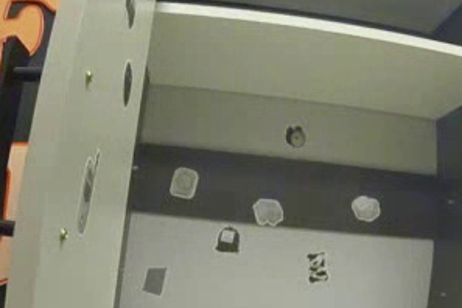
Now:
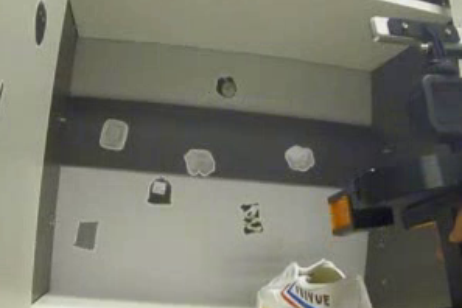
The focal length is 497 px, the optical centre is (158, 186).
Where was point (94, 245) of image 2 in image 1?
[161, 290]
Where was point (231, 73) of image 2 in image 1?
[300, 123]
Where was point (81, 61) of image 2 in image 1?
[154, 109]
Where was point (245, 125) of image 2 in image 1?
[312, 174]
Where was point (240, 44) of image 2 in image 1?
[310, 92]
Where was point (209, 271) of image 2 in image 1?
out of view
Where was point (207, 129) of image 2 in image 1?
[276, 179]
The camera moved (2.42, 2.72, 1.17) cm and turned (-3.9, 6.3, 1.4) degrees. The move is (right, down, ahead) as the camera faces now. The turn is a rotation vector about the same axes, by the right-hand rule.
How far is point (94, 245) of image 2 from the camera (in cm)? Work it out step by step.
Match in image 1: (161, 290)
Lens distortion: too large to triangulate
Estimated depth: about 72.6 cm
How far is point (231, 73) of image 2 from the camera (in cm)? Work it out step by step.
Match in image 1: (300, 123)
Lens distortion: too large to triangulate
Estimated depth: about 73.8 cm
